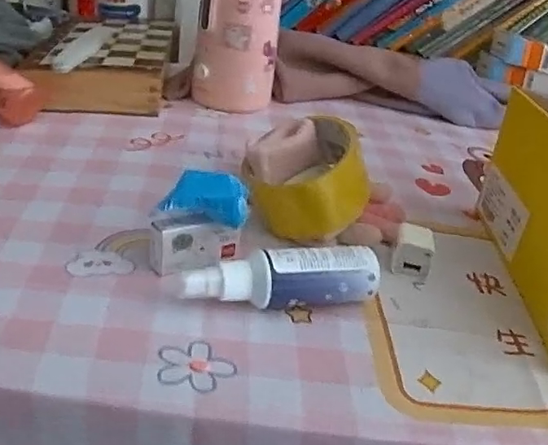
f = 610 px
What is the distance between the camera and the surface at (28, 334)? A rough figure will do. Tell me briefly.
The camera sees the surface at (28, 334) at a depth of 30 cm.
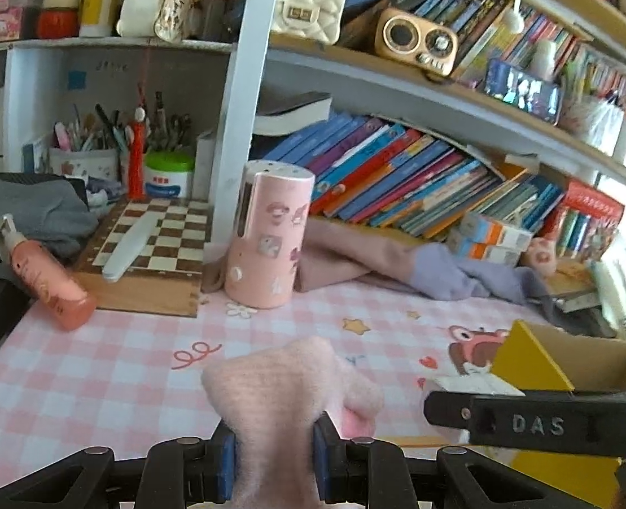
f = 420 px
What is the distance between the camera and the surface at (216, 285)? A rough figure will do. Tell me briefly.
The camera sees the surface at (216, 285) at a depth of 51 cm.
